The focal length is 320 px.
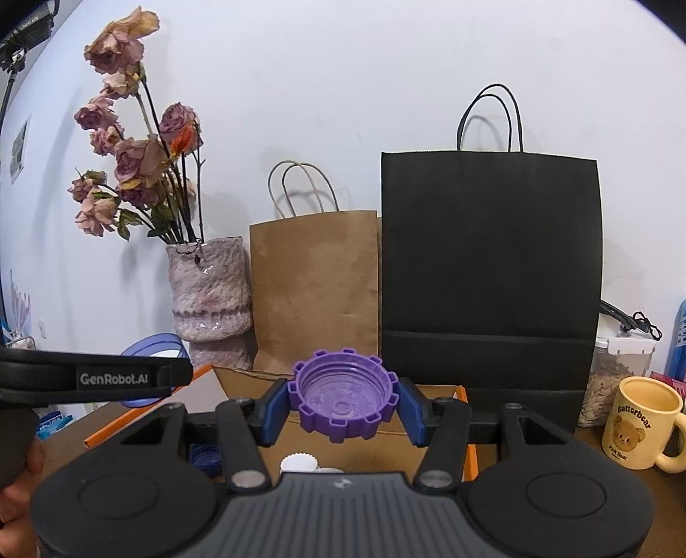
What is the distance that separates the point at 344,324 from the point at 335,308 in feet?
0.081

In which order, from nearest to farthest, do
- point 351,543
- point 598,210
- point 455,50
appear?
point 351,543
point 598,210
point 455,50

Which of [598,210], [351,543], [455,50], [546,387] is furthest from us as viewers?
[455,50]

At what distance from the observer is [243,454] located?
6.6 cm

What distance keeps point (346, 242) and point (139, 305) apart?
0.566 m

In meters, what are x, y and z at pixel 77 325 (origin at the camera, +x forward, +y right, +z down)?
(0.813, -0.923, 0.053)

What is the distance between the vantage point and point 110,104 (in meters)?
0.273

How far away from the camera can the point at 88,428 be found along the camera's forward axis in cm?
33.3

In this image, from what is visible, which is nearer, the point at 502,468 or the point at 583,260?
the point at 502,468

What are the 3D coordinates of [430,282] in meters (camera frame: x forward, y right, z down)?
(0.330, 0.091, -0.029)

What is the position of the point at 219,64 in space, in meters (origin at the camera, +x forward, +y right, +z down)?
(0.456, -0.247, -0.489)

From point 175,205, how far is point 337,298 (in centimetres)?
28.0

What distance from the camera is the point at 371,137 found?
416mm

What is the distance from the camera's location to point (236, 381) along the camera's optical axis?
16.02 inches

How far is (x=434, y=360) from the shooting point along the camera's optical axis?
343mm

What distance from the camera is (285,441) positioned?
354mm

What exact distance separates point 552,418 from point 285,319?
37.9cm

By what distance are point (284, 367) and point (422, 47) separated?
0.540 meters

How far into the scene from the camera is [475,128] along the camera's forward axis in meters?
0.367

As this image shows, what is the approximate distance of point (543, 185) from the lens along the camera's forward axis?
10.48 inches

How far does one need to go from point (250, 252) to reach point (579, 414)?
51.7 centimetres

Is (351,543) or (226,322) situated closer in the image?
(351,543)

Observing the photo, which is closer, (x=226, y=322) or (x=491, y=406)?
(x=491, y=406)
